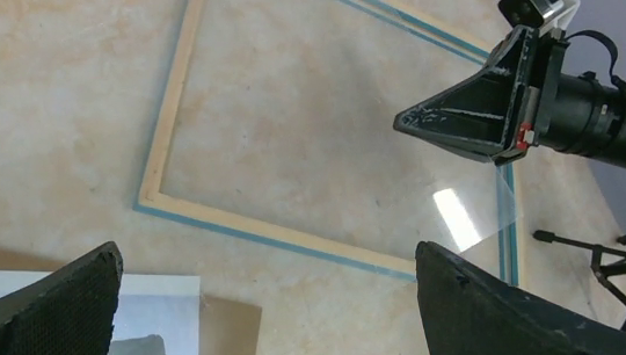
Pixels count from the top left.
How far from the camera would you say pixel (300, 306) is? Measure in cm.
around 45.9 cm
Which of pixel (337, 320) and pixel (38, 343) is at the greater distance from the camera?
pixel (337, 320)
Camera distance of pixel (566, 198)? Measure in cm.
around 69.4 cm
